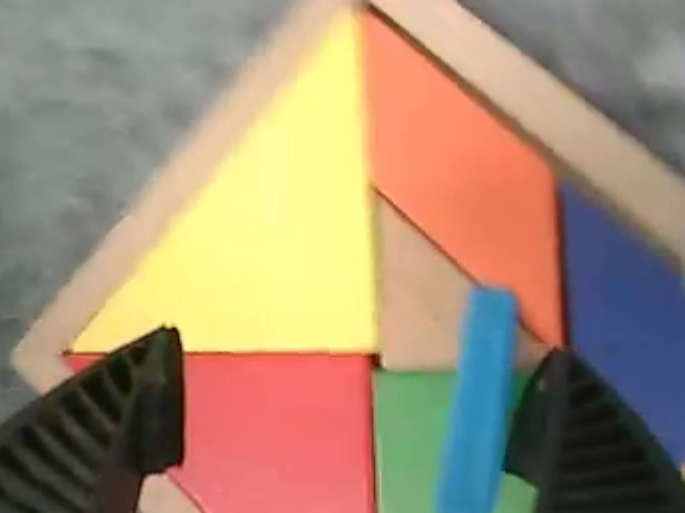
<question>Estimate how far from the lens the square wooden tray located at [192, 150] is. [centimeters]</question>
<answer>About 19.8 cm from the camera.</answer>
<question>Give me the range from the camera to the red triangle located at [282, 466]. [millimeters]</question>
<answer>Maybe 192 mm.</answer>
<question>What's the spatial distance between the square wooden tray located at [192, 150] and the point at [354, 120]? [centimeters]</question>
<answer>Around 3.7 cm, point to point.</answer>
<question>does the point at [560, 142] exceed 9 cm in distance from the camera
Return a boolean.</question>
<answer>True</answer>
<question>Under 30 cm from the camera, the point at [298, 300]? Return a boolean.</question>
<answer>True</answer>
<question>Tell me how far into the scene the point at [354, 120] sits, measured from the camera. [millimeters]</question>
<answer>Looks like 188 mm.</answer>
